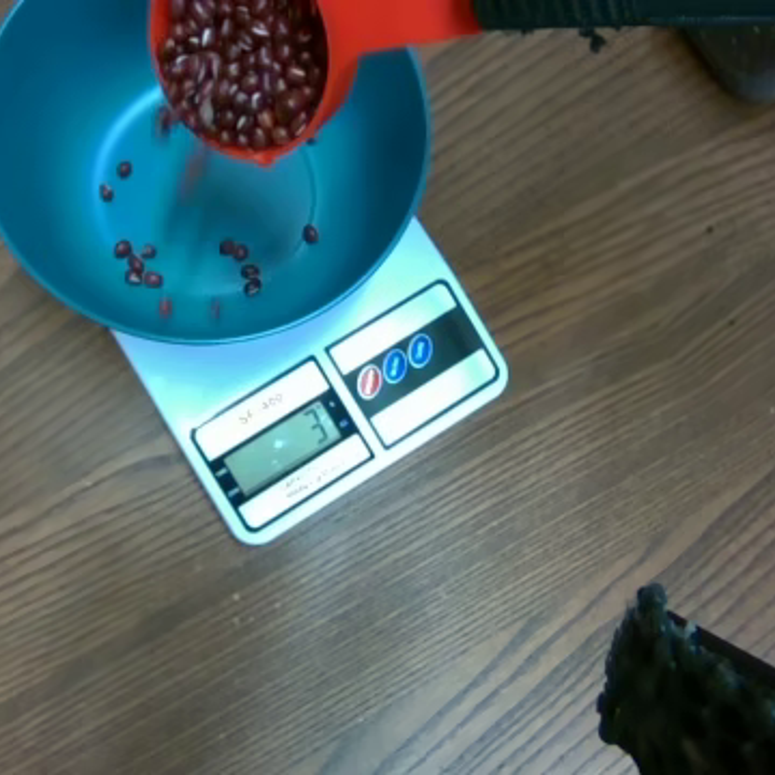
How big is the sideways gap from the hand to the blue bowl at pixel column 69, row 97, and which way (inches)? 3.7 in to the left.
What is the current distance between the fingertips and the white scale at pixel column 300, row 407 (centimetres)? ~22.9 cm.
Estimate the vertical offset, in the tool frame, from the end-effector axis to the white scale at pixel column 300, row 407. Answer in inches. 3.1 in down.
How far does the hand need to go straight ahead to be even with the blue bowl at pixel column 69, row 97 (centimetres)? ~24.9 cm.
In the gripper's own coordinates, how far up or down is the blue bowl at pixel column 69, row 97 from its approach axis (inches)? 2.1 in up.
